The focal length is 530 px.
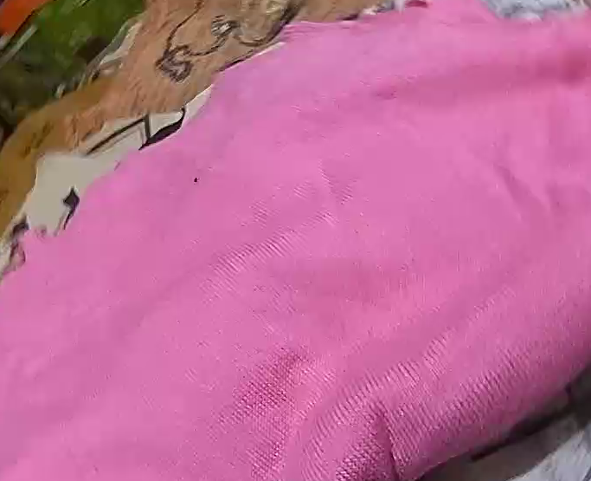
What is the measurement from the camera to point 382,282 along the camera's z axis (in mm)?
124

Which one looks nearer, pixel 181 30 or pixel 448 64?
pixel 448 64

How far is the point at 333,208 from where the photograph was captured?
0.146 m

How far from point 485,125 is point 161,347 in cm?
11.3

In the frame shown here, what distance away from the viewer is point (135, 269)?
19.5cm

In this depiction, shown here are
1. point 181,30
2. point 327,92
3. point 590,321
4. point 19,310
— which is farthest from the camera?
point 181,30

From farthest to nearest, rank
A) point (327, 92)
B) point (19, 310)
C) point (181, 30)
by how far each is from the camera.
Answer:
point (181, 30) > point (19, 310) > point (327, 92)

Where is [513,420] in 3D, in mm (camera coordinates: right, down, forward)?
(44, 34, 95)

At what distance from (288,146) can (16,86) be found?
5.564 feet

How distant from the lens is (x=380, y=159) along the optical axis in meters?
0.150

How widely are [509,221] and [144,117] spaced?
1.500 feet

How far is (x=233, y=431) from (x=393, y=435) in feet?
0.141

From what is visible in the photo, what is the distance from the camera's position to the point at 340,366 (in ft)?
0.369

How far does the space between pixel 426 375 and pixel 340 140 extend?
89 millimetres

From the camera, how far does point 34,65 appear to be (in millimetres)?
1435

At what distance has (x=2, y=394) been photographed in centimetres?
21.1

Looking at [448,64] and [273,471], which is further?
[448,64]

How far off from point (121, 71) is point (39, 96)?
3.828 feet

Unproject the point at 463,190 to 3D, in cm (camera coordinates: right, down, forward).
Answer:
(4.1, -1.4, 12.8)

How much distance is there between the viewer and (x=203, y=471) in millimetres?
120

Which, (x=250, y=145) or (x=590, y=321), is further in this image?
(x=250, y=145)

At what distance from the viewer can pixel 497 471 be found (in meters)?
0.099

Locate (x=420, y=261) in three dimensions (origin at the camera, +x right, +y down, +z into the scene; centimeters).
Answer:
(2.9, 0.4, 12.2)
